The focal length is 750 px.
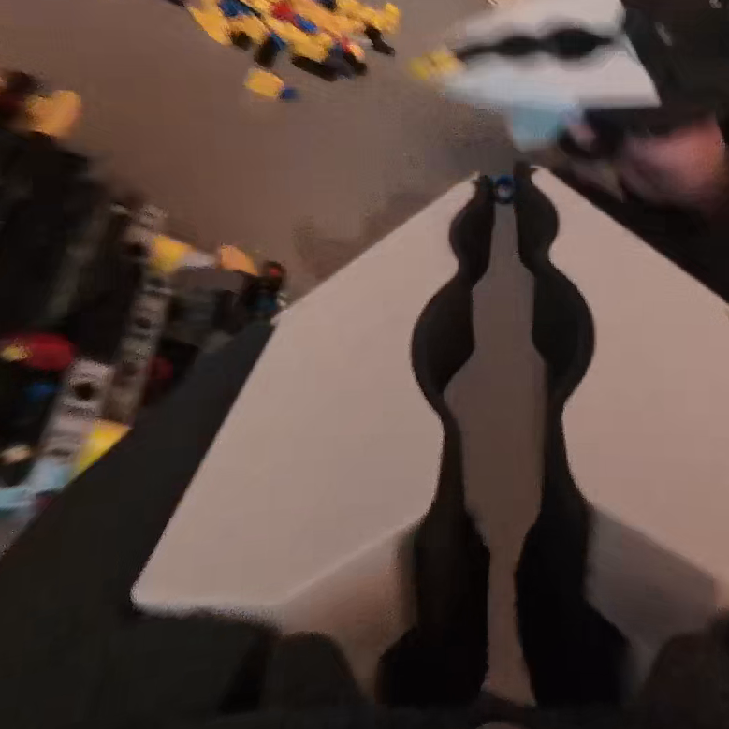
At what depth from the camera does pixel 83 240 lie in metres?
0.194

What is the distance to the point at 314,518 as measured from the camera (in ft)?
0.249

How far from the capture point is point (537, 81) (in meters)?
0.304

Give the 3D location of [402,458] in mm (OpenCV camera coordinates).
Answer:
(5, 9, 80)

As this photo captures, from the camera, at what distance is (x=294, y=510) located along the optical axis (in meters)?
0.077

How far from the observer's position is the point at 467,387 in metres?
0.295

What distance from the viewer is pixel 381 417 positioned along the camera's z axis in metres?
0.085

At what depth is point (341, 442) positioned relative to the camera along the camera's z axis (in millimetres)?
83

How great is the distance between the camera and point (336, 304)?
0.101 meters

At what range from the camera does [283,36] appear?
15.18 inches
